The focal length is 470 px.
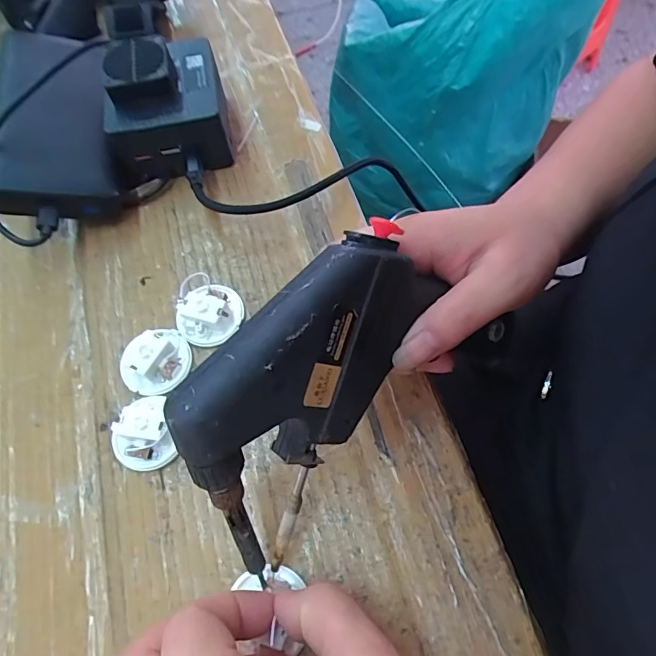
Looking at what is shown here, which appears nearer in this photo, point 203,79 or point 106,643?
point 106,643

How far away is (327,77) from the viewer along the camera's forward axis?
1.507m

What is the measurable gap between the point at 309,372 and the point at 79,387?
162 millimetres

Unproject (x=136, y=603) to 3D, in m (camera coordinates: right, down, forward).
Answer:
(-0.088, 0.127, 0.216)

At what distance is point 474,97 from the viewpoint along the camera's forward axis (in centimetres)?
61.9

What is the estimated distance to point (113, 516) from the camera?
234 mm

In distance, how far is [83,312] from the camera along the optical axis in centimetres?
28.4

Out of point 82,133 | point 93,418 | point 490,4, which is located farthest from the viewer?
point 490,4

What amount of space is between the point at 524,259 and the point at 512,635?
0.531 feet

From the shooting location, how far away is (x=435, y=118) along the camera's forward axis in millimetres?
650

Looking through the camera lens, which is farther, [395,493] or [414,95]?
[414,95]

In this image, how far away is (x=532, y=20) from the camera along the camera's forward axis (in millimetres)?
523

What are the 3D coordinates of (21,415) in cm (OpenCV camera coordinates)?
(-16.9, 4.8, 25.9)

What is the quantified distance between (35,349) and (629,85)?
0.404 metres

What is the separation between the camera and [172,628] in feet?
0.520

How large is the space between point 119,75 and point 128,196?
0.237 ft

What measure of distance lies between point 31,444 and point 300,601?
171mm

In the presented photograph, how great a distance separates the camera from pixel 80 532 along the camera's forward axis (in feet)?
0.761

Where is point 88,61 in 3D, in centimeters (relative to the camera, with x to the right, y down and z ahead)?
(-14.4, -16.1, 28.4)

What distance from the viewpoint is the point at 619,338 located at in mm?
175

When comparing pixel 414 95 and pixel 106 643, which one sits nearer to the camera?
pixel 106 643

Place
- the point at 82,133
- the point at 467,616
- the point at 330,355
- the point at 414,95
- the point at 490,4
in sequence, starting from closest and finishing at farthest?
1. the point at 330,355
2. the point at 467,616
3. the point at 82,133
4. the point at 490,4
5. the point at 414,95

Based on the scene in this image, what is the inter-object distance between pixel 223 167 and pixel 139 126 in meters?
0.058
